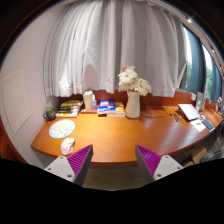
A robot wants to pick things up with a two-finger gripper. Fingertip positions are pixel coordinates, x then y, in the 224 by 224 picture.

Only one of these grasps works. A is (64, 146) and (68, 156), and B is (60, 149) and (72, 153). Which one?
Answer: B

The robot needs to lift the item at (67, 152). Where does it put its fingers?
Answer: [[60, 148], [73, 150]]

